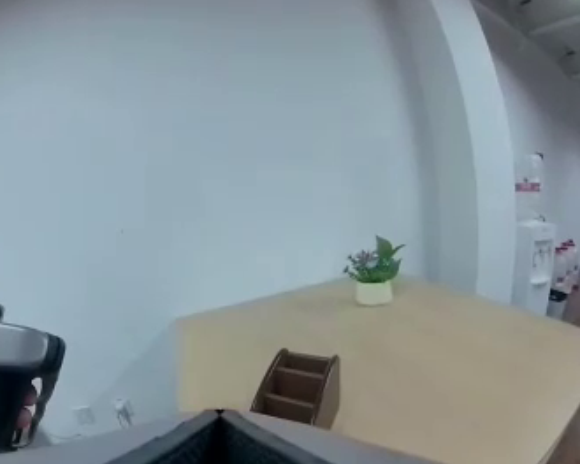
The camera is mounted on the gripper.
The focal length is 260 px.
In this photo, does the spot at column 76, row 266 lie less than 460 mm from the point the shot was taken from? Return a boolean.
false

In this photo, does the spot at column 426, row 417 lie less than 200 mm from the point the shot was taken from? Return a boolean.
false

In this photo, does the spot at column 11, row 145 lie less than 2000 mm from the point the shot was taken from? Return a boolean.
true

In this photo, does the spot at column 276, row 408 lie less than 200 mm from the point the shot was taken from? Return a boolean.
false

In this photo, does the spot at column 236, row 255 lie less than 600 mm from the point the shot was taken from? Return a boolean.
false

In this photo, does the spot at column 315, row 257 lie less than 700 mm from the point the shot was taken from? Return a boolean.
false

